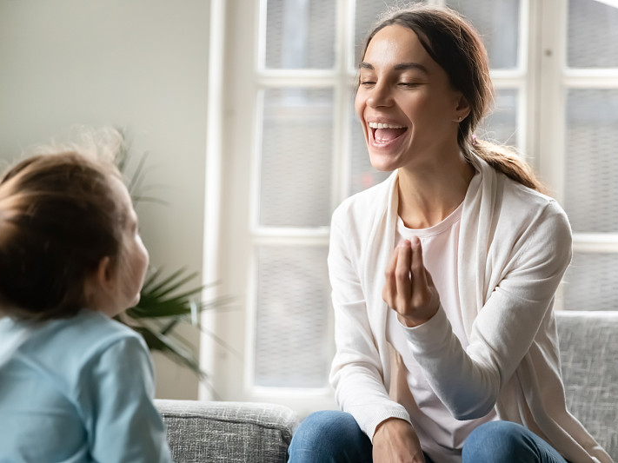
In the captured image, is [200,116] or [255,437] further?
[200,116]

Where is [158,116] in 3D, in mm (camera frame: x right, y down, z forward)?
(-494, -377, 2473)

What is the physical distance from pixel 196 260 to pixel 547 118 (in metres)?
1.27

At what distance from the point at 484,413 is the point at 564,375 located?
56cm

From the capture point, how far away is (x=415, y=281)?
119 centimetres

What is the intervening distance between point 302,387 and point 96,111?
46.3 inches

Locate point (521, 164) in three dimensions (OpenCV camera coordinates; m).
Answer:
(0.46, -0.14, 1.62)

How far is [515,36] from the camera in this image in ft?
8.52

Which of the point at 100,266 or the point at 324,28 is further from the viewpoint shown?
the point at 324,28

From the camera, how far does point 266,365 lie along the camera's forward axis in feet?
8.74

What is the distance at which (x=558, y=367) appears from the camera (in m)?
1.48

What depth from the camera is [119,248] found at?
1058 mm

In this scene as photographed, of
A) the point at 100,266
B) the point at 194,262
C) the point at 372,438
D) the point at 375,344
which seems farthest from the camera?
the point at 194,262

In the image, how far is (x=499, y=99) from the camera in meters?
2.61

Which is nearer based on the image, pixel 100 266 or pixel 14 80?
pixel 100 266

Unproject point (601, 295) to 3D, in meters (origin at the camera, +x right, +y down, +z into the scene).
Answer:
(0.99, 0.22, 2.56)

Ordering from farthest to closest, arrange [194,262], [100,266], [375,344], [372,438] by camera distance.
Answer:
[194,262] > [375,344] > [372,438] > [100,266]

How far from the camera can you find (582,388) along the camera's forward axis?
5.95 ft

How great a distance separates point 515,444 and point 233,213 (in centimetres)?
163

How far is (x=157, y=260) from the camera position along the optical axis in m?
2.45

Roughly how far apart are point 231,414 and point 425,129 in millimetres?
684

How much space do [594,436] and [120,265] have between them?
4.11 feet

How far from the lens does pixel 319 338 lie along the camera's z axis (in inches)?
104
